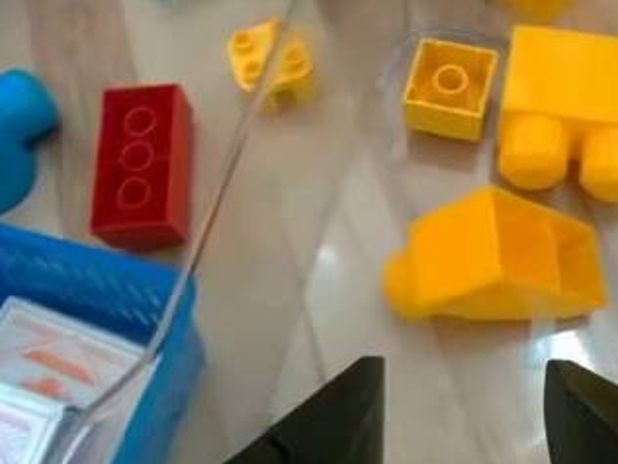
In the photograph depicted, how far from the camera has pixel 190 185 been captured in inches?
11.08

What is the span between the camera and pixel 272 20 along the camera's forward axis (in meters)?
0.290

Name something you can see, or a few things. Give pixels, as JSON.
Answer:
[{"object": "clear sheet", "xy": [366, 214]}]

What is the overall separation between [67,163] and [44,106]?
0.082 ft

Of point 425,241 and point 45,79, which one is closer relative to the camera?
point 425,241

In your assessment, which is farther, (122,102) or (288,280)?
(122,102)

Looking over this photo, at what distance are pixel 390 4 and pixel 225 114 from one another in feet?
0.308

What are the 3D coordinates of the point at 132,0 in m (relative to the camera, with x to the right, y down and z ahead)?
(-0.084, -0.112, 0.334)

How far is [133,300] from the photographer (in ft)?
0.753

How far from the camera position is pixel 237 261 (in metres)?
0.268

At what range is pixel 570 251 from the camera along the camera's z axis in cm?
21.4

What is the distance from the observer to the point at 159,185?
270 mm

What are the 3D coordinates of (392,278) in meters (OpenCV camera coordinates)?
(0.030, 0.017, 0.228)

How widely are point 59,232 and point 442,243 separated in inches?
6.68

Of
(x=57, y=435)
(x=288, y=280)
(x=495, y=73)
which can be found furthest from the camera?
(x=495, y=73)

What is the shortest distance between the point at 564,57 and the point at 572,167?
0.046m

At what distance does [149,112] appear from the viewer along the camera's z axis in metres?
0.278

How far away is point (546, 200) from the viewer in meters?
0.253
